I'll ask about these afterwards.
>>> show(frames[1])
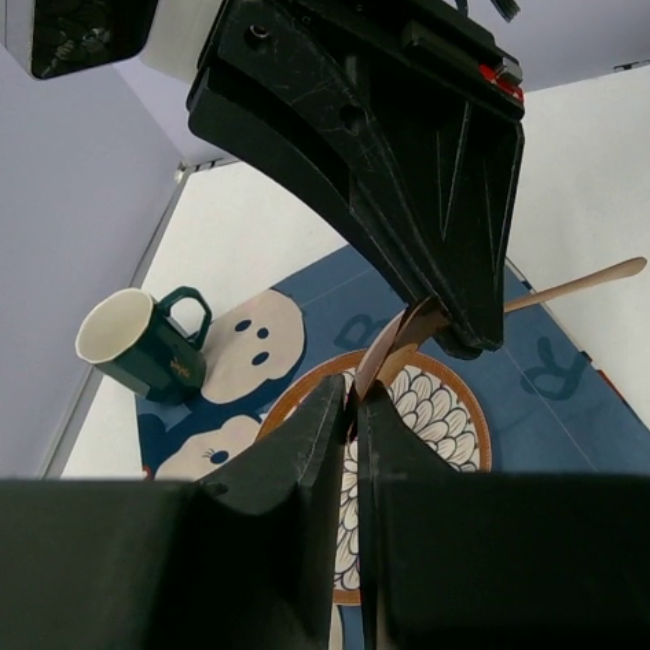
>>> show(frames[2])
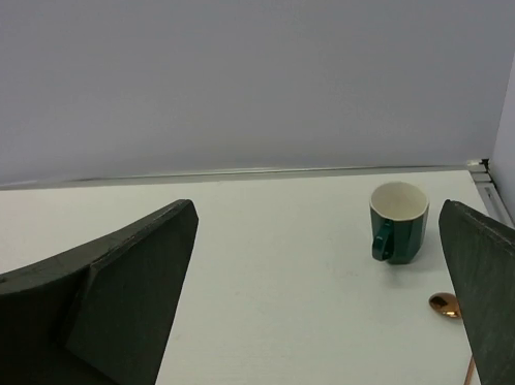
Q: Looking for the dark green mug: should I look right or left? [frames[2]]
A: right
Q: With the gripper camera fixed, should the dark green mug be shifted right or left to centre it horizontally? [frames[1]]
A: right
